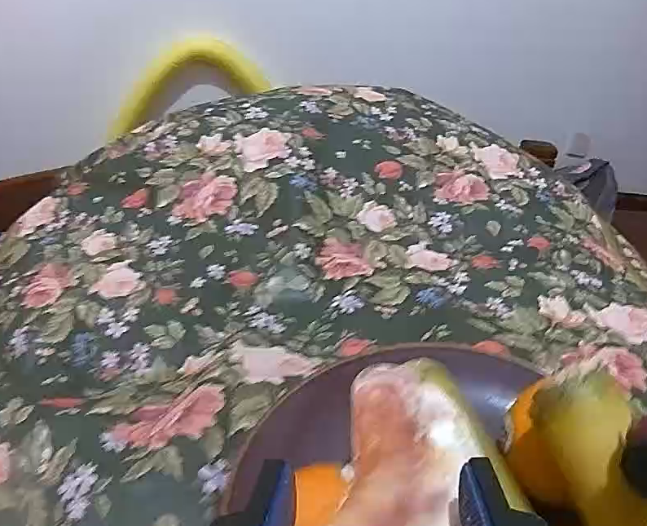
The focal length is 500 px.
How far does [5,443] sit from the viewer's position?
8.10 inches

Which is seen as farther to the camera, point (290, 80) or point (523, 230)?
point (290, 80)

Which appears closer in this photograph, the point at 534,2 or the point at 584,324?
the point at 584,324

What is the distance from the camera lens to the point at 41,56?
3.643ft

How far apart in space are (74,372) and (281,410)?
17.4 centimetres

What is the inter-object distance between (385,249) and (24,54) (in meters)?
1.230

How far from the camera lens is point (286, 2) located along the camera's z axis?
1.186 meters

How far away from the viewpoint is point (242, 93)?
1290mm

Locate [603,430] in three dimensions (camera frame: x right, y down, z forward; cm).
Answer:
(9.3, 5.4, 14.2)

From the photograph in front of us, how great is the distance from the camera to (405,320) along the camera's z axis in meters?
0.337

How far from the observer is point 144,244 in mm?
426

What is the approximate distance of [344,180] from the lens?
1.568 feet

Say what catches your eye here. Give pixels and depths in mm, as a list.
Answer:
- dark plate (300, 416): 219 mm
- peeled pomelo wedge (389, 522): 122 mm

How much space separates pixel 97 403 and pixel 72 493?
68 mm

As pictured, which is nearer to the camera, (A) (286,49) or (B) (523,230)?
(B) (523,230)

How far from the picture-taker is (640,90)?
1.463 metres

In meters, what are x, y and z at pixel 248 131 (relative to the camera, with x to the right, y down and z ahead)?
(-0.078, -0.136, 0.504)

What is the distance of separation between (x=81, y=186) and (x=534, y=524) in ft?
1.771
